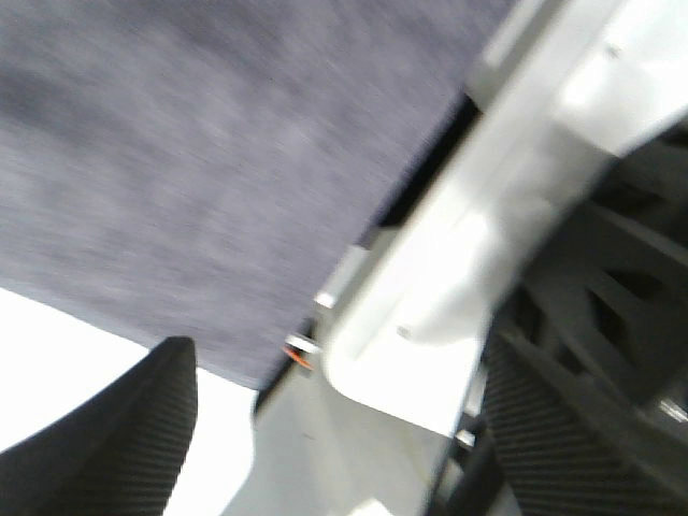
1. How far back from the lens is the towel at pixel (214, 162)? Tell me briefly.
18.9 cm.
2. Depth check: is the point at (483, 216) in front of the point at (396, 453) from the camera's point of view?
Yes.
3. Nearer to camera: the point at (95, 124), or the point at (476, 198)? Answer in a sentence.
The nearer one is the point at (95, 124).
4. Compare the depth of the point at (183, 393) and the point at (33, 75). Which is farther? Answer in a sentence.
The point at (33, 75) is farther.
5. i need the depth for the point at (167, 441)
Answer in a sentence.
It's 10.1 cm away.
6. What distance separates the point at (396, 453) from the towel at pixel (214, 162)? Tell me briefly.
Roughly 97.4 cm in a straight line.
